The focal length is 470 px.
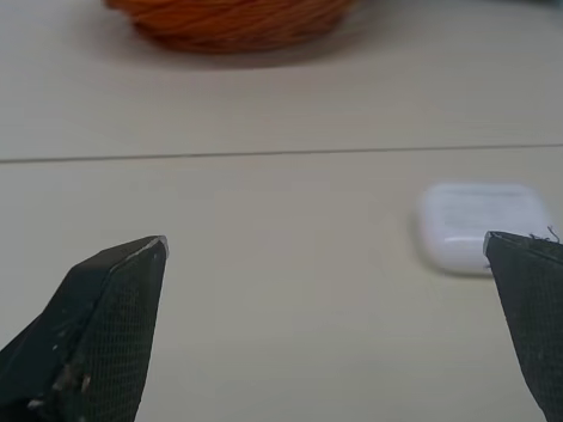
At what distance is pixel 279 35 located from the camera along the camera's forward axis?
347 mm

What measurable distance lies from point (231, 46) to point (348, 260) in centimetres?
23.2

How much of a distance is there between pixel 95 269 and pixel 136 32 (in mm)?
344

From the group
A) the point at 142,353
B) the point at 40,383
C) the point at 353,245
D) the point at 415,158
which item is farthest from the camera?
the point at 415,158

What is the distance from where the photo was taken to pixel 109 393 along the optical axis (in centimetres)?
6.9

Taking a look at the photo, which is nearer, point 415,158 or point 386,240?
point 386,240

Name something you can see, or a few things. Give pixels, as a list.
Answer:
- case (482,225)

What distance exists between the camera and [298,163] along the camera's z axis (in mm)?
228

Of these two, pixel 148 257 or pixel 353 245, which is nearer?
pixel 148 257

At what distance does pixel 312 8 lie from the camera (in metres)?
0.333

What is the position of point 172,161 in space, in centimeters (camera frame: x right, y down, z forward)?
(-5.3, -2.4, 23.0)

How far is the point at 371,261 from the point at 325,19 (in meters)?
0.244

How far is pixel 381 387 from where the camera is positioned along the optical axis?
0.337ft

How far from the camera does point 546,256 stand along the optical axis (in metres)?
0.079

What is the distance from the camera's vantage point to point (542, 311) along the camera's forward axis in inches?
3.09

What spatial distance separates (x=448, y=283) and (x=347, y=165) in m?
0.083

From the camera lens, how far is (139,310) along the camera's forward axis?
0.081 m

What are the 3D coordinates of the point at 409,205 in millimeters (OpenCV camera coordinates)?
(55, -2, 198)
